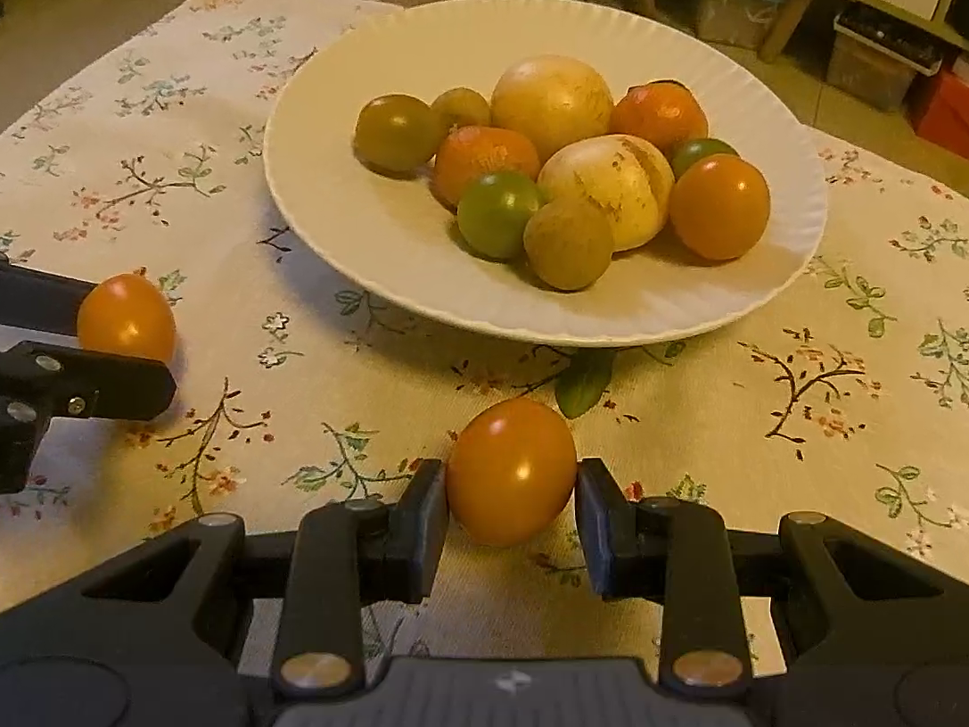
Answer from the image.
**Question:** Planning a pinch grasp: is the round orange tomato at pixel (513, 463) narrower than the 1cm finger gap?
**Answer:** No.

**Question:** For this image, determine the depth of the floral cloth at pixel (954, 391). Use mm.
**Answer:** 212mm from the camera.

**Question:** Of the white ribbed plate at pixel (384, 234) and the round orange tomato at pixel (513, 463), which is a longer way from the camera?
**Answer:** The white ribbed plate is the more distant one.

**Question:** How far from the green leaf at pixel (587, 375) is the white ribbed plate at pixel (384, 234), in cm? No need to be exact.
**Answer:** The distance is about 8cm.

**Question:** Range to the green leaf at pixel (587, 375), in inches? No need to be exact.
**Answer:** 8in from the camera.

